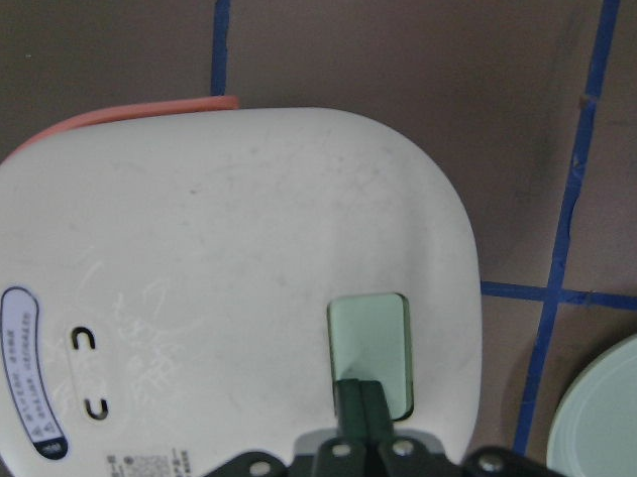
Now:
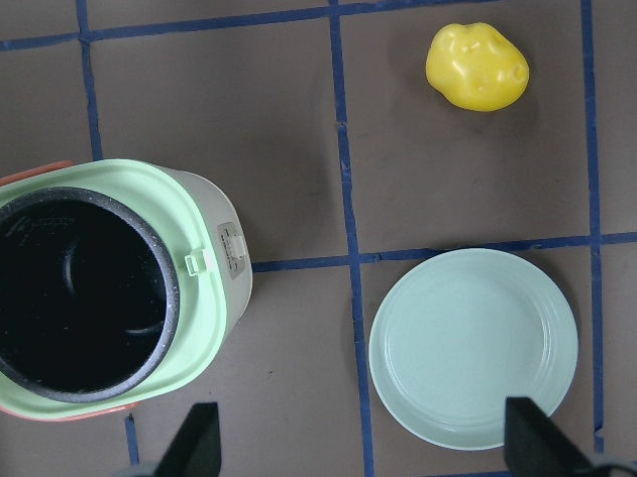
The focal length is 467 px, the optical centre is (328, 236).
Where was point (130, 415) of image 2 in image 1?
hidden
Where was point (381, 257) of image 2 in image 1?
[591, 299]
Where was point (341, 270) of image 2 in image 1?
[530, 306]
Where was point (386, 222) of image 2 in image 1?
[613, 253]
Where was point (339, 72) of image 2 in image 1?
[610, 18]
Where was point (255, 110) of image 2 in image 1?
[467, 53]
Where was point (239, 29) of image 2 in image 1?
out of view
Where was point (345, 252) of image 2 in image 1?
[543, 284]
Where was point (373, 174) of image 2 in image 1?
[615, 182]
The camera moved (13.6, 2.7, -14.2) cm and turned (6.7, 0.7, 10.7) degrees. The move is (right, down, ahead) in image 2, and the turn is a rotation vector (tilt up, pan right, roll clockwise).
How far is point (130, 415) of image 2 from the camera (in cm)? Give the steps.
Match in image 1: hidden, so can't triangulate
Depth: about 48.9 cm
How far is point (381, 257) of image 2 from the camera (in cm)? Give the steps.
Match in image 1: (591, 299)
Lens distortion: small
Corrected for the turn = (591, 299) rotated by (-6.7, -0.7, -10.7) degrees = (600, 304)
Shift in x = 600 - 381 = 219 px
Pixels from centre = 600 - 328 = 272 px
Depth = (focal length * move right - pixels from centre * move ahead) / shift = (467 * 13.6 - 272 * (-14.2)) / 219 = (6351.2 - (-3862.4)) / 219 = 10213.6 / 219 = 46.6 cm
